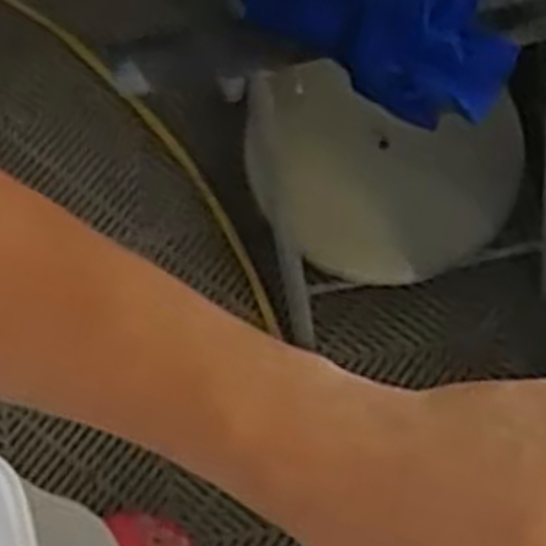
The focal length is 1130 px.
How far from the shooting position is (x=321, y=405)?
0.345 m

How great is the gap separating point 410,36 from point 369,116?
770 mm

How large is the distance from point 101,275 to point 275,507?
0.096m

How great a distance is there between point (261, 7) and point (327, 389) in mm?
371

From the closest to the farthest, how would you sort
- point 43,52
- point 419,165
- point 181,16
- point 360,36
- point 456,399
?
point 456,399 < point 360,36 < point 419,165 < point 43,52 < point 181,16

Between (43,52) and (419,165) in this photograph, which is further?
(43,52)

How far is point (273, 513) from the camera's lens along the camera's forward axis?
0.342 meters

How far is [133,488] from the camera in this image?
4.436ft

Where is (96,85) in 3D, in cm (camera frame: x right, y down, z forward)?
(-25.6, -27.2, 162.7)

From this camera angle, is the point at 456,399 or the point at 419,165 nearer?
the point at 456,399

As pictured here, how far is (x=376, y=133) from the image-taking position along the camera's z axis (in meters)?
1.396

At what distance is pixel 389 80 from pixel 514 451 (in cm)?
36.5

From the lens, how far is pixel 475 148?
136.0cm

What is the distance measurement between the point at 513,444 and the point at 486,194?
107.6 centimetres

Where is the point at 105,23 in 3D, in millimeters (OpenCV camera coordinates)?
(-312, -464, 2077)

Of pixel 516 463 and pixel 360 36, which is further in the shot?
pixel 360 36

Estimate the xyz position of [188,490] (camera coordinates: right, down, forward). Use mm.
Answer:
(-99, 254, 1338)

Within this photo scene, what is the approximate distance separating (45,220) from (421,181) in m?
1.048

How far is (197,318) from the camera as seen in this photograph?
1.205ft

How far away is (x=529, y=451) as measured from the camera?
1.050ft

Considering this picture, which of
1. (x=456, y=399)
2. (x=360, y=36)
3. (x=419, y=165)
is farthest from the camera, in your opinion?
(x=419, y=165)

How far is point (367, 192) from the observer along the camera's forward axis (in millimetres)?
1425

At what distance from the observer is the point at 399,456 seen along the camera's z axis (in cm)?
32.9
